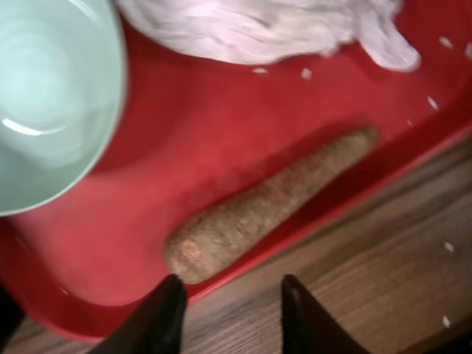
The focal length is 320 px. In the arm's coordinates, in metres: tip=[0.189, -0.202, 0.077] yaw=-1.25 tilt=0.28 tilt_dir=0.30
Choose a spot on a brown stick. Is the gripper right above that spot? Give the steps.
Brown stick: pixel (216, 236)
Going straight down, the gripper lands at: (230, 228)
Error right in the picture ≈ -0.007 m
Error up in the picture ≈ -0.004 m
Picture right, in the arm's axes = (cos(yaw), sin(yaw)) = (cos(-1.25), sin(-1.25)) = (0.315, -0.949)
Picture up, in the arm's axes = (-sin(yaw), cos(yaw)) = (0.949, 0.315)
Move = error right × picture right + error up × picture up = -0.007 × (0.315, -0.949) + (-0.004) × (0.949, 0.315) = (-0.006, 0.005) m
Goal = tip + move = (0.189, -0.202) + (-0.006, 0.005) = (0.183, -0.197) m
Length of the move = √((-0.006)² + 0.005²) = 0.008 m
Lined up (within 0.02 m)? 0.008 < 0.02, so yes
